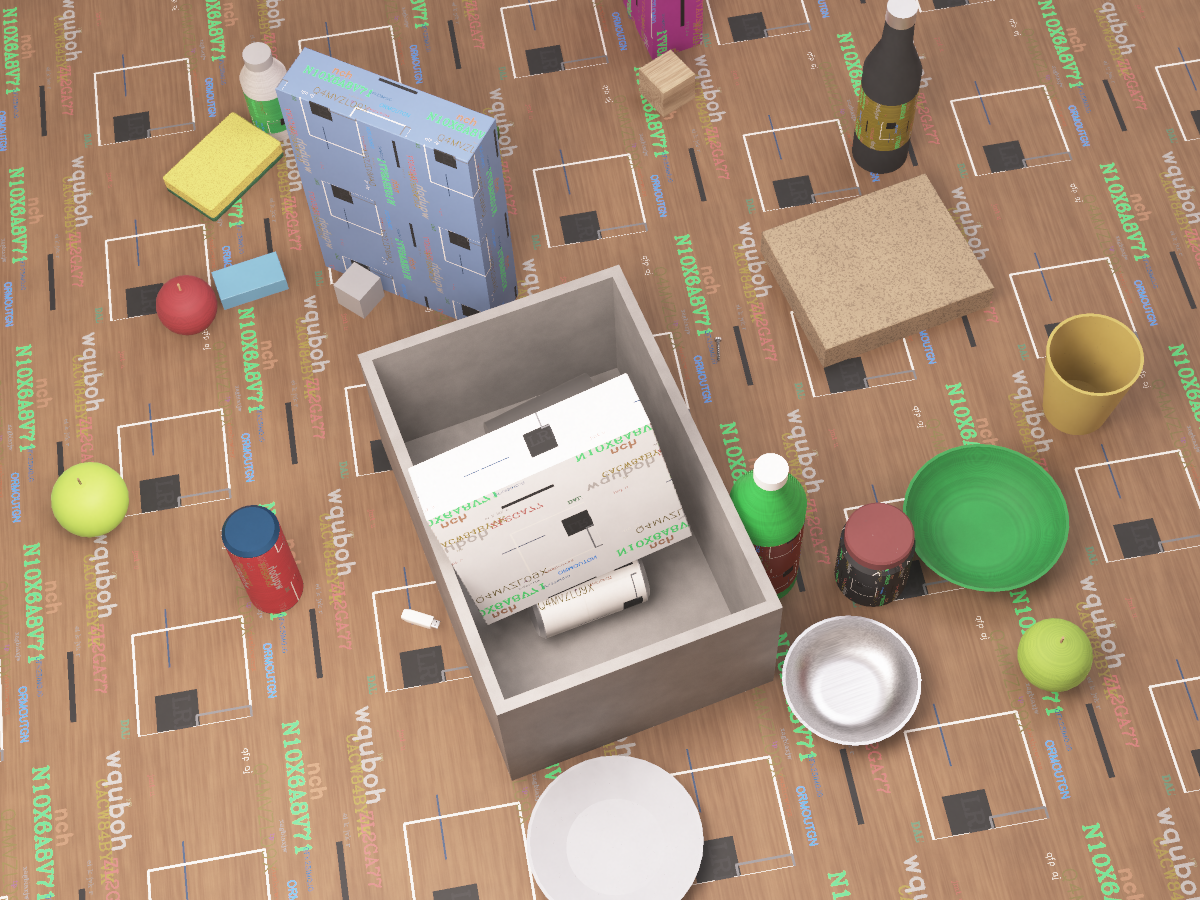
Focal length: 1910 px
Operator: In this photo, does the surface at (520, 375) lie less than 10 ft from the point the shot was taken from? Write 1 for yes and 0 for no.
Robot: 1
Operator: Estimate the distance between the camera and the cube seen at (667, 83). (in feet)
Robot: Looks like 6.8 ft.
Operator: Estimate the distance between the camera and the surface at (865, 550). (in feet)
Robot: It's 5.7 ft away.
Operator: How far into the scene is the box seen at (401, 185), counting from the camera in feet?
Robot: Looks like 5.9 ft.
Operator: From where this photo was taken, how far away is the cup seen at (1088, 367) in feet?
Robot: Approximately 6.2 ft.
